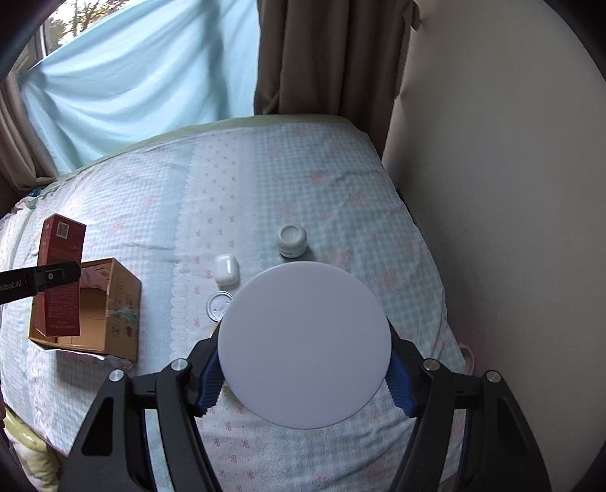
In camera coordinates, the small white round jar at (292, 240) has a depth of 39.5 centimetres.
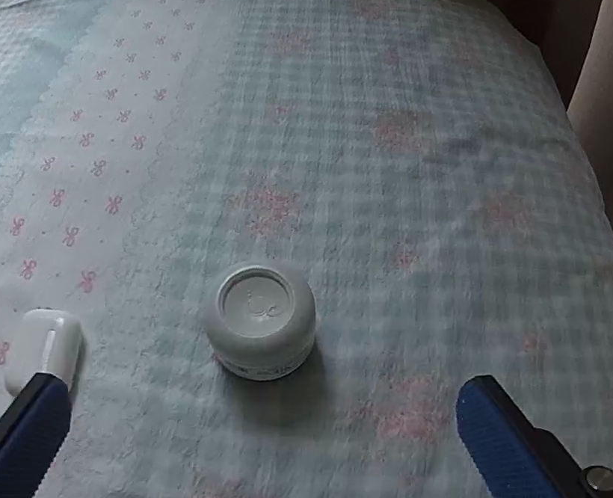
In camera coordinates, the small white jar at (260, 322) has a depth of 21.0 centimetres.
